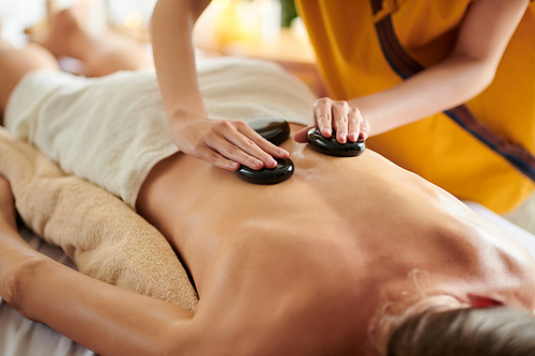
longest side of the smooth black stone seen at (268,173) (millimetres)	76
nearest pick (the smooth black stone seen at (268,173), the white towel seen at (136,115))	smooth black stone
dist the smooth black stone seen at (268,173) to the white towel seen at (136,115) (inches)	13.9
